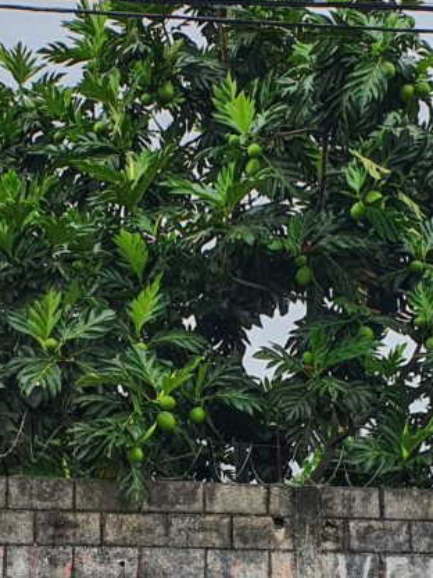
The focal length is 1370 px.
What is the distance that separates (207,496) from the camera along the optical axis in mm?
7812

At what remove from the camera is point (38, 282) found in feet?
29.9

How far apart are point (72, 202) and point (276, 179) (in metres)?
1.58

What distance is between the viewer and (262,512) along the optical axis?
7.84m

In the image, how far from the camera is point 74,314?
8601mm

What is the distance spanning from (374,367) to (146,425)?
204cm

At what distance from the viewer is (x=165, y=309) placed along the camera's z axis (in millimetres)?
9622

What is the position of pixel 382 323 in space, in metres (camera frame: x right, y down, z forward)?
(1.17, 0.24, 9.72)

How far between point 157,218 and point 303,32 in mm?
2095

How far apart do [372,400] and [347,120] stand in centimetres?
211

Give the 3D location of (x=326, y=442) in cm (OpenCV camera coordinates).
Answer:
(77, 106, 950)

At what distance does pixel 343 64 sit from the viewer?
1011 cm

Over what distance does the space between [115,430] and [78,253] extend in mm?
1660

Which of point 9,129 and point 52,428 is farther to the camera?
point 9,129

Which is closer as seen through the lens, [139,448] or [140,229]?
[139,448]

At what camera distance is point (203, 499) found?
25.6 ft

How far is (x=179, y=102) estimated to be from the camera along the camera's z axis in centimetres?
1079

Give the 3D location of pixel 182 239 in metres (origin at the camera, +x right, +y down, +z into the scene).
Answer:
(-0.24, -0.34, 9.72)

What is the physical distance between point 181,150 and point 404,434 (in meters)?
3.19

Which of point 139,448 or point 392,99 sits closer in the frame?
point 139,448

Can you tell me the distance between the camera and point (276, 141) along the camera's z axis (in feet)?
33.6
